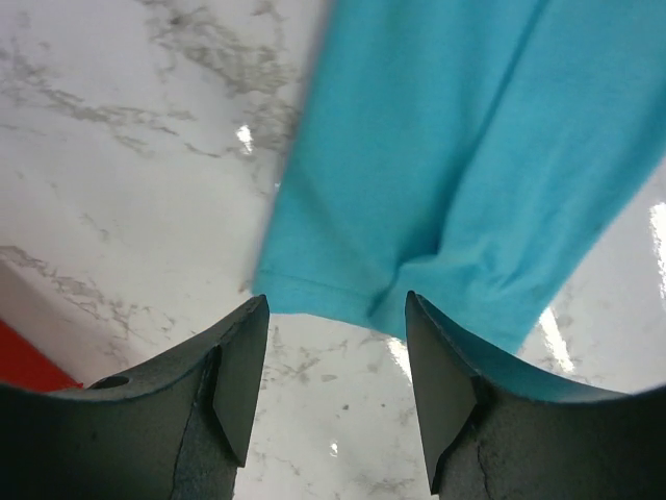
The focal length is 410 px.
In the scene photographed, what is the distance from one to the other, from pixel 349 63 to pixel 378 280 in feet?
0.399

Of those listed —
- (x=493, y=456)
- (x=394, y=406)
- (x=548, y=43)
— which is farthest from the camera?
(x=394, y=406)

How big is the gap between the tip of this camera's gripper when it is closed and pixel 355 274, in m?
0.095

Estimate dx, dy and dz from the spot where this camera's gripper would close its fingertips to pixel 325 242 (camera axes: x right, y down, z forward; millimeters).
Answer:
(-6, -24, 83)

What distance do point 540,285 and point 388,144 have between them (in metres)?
0.139

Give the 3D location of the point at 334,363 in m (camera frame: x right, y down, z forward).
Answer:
(-0.003, 0.076, 0.278)

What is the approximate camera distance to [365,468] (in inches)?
13.23

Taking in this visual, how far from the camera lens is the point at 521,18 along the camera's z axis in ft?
0.612

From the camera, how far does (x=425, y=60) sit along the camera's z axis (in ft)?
0.629

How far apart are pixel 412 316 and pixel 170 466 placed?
8.8 cm

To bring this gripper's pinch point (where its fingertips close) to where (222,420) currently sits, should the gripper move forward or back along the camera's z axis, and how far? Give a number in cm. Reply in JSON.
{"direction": "back", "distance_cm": 5.9}

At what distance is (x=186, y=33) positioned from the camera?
0.180m

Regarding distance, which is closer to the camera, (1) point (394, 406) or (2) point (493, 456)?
(2) point (493, 456)

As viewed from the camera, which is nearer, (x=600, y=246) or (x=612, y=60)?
(x=612, y=60)

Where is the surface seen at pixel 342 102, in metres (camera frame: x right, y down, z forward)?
(0.002, -0.072, 0.197)

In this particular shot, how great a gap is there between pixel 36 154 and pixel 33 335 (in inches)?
4.63

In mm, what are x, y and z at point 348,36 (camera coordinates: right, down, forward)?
(4, -97, 184)

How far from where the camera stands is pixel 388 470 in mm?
339

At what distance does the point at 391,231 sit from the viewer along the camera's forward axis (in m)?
0.232

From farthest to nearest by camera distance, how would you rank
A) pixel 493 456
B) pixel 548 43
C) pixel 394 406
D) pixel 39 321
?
1. pixel 394 406
2. pixel 39 321
3. pixel 548 43
4. pixel 493 456

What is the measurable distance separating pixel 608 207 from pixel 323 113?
0.576 feet

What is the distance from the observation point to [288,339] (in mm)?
265

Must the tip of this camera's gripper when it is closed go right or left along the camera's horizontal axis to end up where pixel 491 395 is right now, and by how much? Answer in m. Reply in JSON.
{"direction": "right", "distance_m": 0.026}

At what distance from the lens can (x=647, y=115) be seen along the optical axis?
0.213 meters

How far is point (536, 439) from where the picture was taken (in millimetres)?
51

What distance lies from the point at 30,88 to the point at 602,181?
296 millimetres

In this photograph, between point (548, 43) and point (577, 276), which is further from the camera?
point (577, 276)
